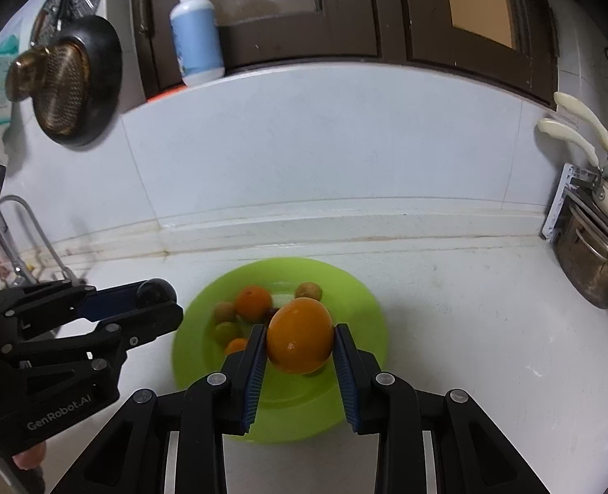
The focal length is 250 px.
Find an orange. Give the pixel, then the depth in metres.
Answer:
(299, 336), 0.103 metres

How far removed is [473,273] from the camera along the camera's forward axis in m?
0.29

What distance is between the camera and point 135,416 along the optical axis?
0.05 meters

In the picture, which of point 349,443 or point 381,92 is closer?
point 349,443

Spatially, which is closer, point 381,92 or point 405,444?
point 405,444

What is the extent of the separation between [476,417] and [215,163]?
355mm

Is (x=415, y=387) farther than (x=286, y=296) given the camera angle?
No

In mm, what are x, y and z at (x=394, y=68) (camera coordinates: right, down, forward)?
(108, -214, 232)

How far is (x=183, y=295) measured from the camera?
0.31 meters

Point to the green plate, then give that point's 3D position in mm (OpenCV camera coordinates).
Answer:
(362, 309), at (60, 64, 249)

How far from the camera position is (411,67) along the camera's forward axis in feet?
0.82

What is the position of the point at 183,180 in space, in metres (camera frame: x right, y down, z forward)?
(-0.173, -0.098, 0.327)

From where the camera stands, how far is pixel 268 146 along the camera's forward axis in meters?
0.30

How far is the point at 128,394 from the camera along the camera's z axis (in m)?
0.19

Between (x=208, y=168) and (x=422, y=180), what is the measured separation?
0.30 m

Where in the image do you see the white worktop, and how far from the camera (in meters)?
(481, 330), 0.224 meters

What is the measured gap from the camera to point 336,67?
0.779ft

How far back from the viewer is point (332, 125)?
283mm

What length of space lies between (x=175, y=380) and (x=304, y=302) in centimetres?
17.5

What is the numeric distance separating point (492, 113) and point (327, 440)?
0.43 metres
